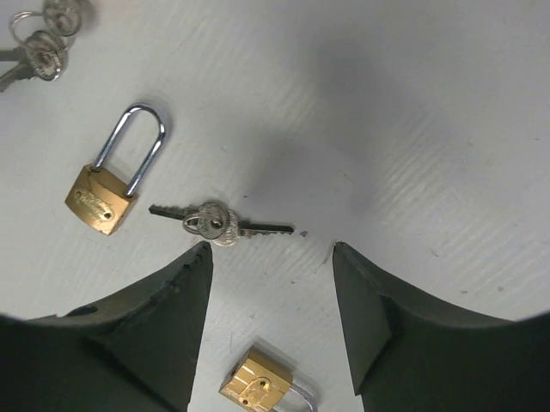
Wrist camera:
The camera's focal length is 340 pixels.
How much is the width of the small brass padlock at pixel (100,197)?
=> The estimated width of the small brass padlock at pixel (100,197) is 25 millimeters.
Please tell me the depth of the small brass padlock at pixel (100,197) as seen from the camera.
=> The camera depth at the small brass padlock at pixel (100,197) is 170 millimeters.
